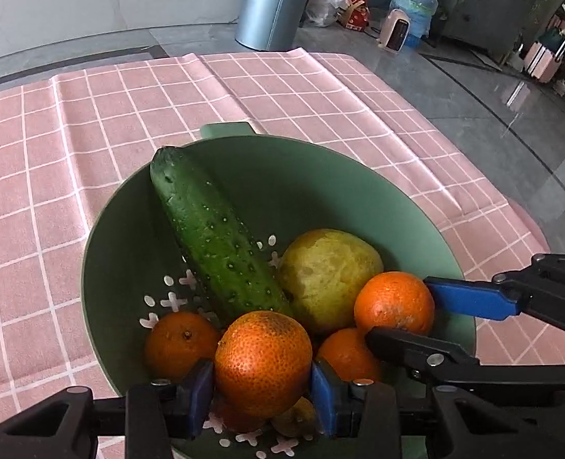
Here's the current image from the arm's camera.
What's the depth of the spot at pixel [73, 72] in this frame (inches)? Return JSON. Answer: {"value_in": 14.7}
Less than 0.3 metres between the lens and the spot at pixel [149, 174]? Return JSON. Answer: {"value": true}
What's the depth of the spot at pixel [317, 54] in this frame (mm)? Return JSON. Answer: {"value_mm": 547}
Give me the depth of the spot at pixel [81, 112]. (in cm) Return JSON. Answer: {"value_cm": 32.9}
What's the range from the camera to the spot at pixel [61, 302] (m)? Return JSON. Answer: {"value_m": 0.209}
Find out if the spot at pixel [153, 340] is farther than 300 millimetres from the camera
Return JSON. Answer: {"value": false}
